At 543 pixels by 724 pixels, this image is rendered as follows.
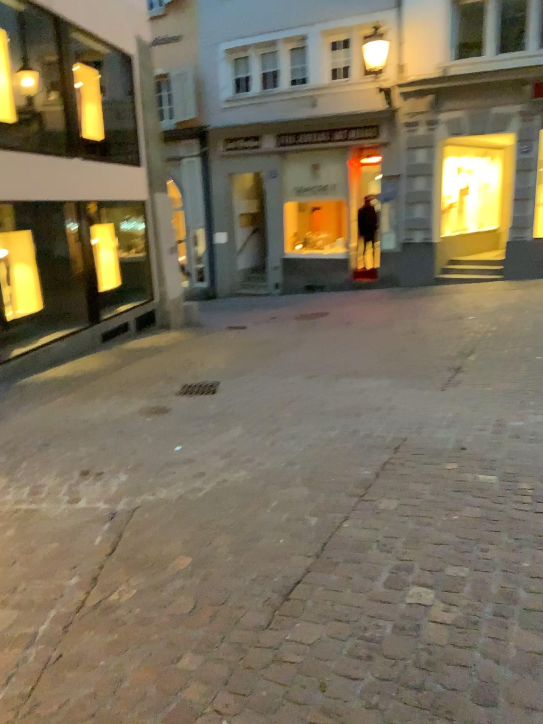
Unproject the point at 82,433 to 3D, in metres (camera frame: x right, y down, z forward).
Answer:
(-1.46, 0.61, 4.67)

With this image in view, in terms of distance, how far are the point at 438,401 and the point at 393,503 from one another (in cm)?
179

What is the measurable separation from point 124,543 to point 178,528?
26 centimetres

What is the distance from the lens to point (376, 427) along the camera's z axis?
13.7ft

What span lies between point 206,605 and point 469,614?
3.17 ft

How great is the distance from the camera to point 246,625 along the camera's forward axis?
216 cm

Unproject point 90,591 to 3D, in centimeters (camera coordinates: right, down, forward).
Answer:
(-75, 98, 249)

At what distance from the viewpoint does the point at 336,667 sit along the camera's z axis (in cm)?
189

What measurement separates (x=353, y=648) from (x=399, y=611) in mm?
246

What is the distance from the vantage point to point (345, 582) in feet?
7.71

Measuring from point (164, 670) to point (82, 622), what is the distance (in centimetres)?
48

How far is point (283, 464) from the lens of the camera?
12.2 feet

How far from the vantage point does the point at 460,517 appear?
2750 mm

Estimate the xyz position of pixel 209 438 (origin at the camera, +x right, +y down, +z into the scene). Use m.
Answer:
(-0.44, 0.61, 4.36)

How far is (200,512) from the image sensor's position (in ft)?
10.3

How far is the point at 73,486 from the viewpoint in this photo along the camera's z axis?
3625 millimetres

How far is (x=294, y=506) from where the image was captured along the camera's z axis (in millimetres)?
3098
